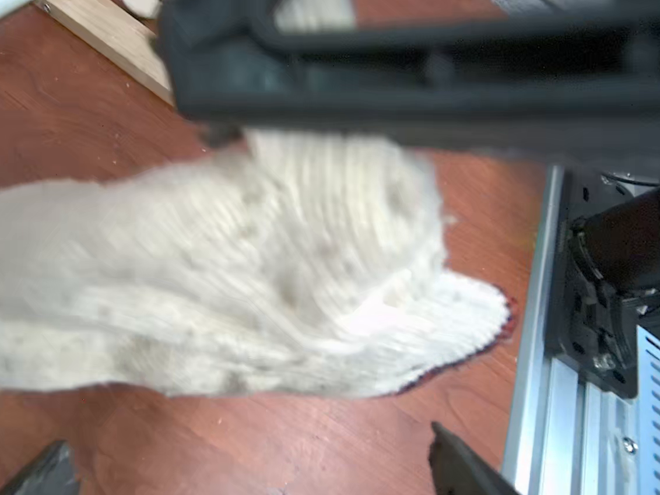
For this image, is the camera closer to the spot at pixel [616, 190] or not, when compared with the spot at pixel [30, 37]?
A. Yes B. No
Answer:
B
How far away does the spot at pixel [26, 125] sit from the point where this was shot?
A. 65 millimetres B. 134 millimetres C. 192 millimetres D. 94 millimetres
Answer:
C
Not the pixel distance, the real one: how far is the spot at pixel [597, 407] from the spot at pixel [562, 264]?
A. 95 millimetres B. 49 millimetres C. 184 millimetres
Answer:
A
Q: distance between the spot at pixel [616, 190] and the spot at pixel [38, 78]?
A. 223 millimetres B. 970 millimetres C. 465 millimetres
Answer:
C
